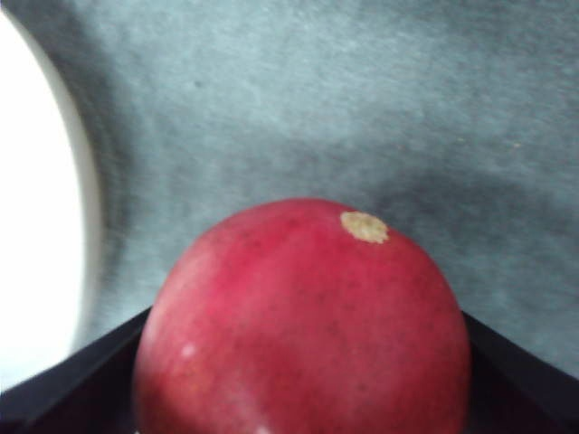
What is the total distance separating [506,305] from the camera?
0.121 metres

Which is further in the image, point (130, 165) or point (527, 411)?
point (130, 165)

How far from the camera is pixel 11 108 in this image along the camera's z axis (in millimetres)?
168

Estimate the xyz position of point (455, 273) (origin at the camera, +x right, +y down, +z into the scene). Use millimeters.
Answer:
(48, 18, 125)

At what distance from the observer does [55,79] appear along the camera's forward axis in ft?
0.473

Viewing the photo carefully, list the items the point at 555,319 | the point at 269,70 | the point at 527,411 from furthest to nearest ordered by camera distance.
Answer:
the point at 269,70
the point at 555,319
the point at 527,411

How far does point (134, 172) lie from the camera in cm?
16.0

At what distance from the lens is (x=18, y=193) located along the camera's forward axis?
17.4 centimetres

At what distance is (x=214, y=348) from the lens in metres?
0.066

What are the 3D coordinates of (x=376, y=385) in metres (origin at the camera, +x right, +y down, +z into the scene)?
(0.012, 0.026, 0.063)

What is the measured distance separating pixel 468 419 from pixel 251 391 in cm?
4.5

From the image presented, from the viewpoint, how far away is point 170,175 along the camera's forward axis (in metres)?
0.155

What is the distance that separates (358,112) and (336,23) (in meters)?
0.029

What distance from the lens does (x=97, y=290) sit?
0.154 m

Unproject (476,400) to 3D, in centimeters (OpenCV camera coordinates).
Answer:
(3.4, 3.5, 7.7)

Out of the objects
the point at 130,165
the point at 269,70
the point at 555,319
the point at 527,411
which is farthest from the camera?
the point at 130,165

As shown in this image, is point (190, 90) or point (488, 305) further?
point (190, 90)

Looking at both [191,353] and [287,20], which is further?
[287,20]

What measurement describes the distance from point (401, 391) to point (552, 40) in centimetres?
10.3

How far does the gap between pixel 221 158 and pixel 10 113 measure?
0.315ft

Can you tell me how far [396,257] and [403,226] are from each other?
0.052m

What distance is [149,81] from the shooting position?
15.4cm
